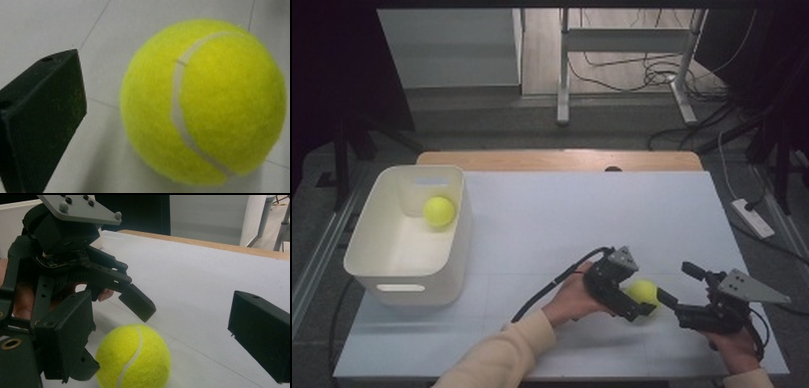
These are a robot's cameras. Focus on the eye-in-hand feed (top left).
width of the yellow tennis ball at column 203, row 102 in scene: 6.0 cm
